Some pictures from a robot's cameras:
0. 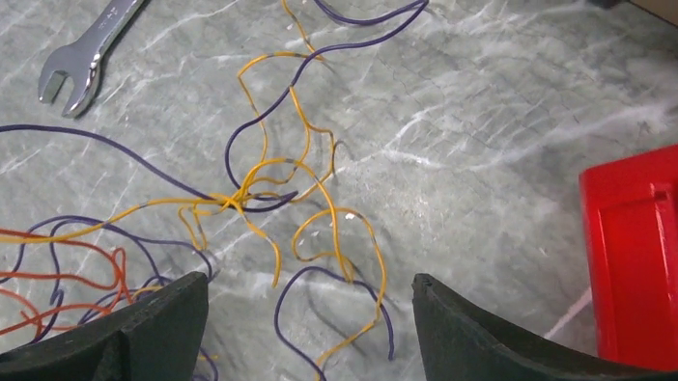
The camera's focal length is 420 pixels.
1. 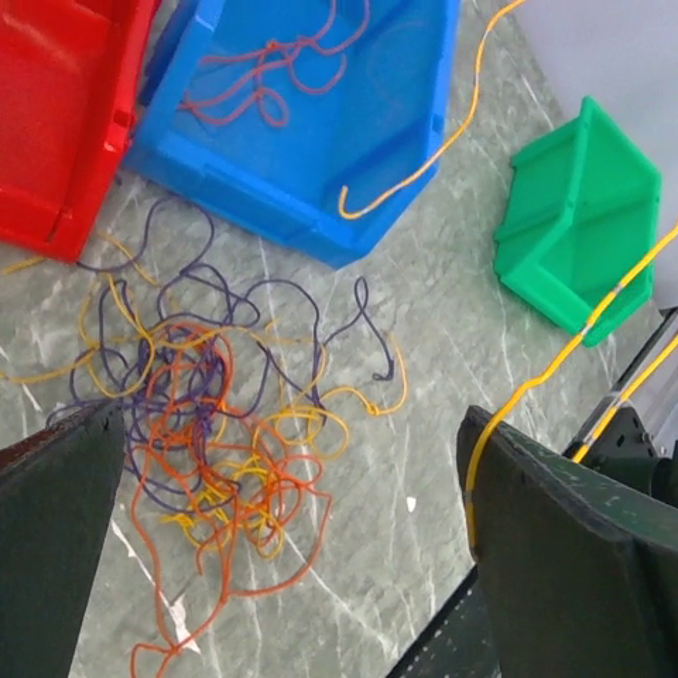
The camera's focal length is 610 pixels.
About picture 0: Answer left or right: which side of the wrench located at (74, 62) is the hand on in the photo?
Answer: right
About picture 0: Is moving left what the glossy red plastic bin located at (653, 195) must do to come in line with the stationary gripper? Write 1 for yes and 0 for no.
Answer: 1
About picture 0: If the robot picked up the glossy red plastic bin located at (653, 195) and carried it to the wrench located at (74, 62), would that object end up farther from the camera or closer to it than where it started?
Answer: farther
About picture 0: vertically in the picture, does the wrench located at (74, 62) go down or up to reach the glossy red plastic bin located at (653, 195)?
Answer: down
